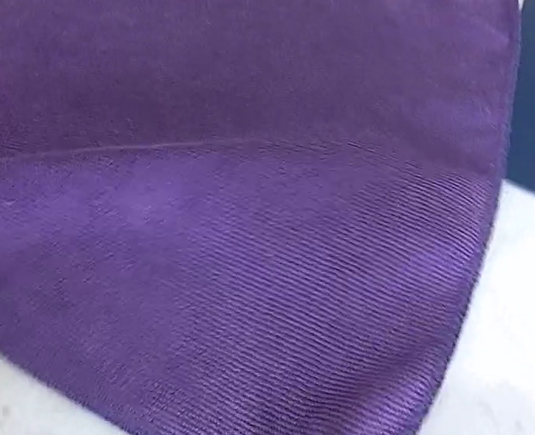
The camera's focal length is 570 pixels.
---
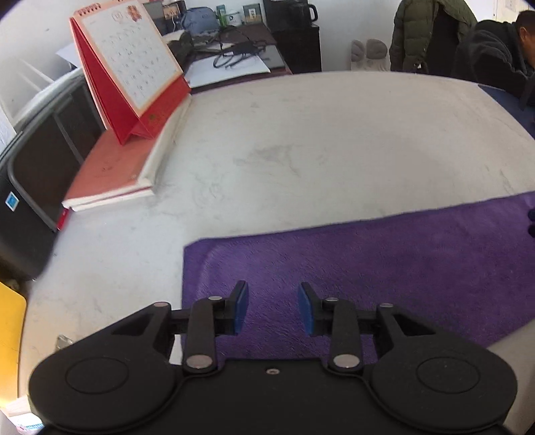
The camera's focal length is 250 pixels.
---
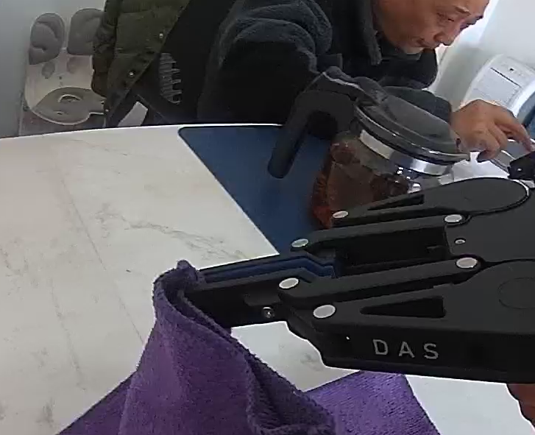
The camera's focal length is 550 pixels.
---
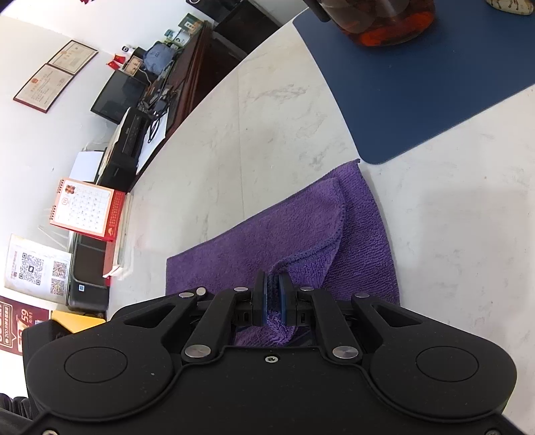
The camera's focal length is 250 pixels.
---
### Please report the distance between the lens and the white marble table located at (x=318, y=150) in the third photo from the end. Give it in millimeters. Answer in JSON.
{"answer_mm": 300}

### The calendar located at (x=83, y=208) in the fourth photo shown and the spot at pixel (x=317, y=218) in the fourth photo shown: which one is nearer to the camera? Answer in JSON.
{"answer": "spot at pixel (x=317, y=218) in the fourth photo shown"}

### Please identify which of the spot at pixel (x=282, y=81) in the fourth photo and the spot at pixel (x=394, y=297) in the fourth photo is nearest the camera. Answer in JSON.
{"answer": "spot at pixel (x=394, y=297) in the fourth photo"}

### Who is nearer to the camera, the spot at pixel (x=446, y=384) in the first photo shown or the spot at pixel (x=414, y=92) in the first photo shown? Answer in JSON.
{"answer": "spot at pixel (x=446, y=384) in the first photo shown"}

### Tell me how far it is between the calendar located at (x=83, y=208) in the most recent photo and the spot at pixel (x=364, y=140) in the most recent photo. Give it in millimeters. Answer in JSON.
{"answer_mm": 806}

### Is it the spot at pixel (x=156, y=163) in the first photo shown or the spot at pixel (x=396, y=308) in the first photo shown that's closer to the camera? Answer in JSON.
{"answer": "spot at pixel (x=396, y=308) in the first photo shown"}

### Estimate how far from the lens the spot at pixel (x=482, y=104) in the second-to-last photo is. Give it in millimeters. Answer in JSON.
{"answer_mm": 731}

